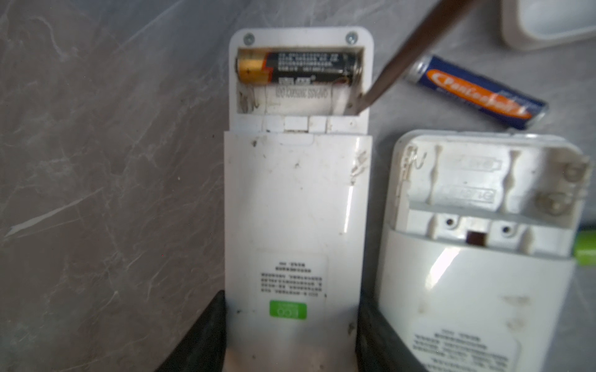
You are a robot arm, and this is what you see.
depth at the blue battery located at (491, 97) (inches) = 2.8
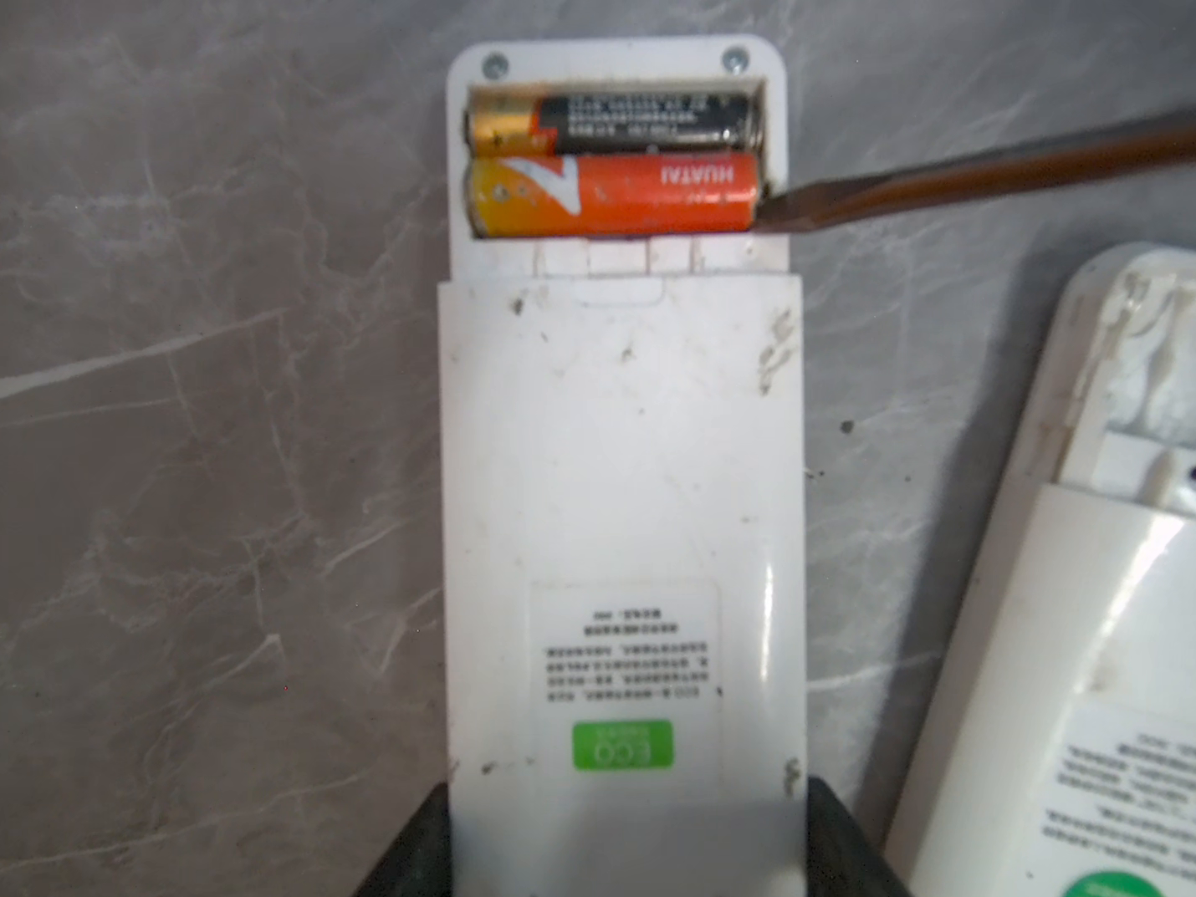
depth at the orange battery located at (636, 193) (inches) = 3.3
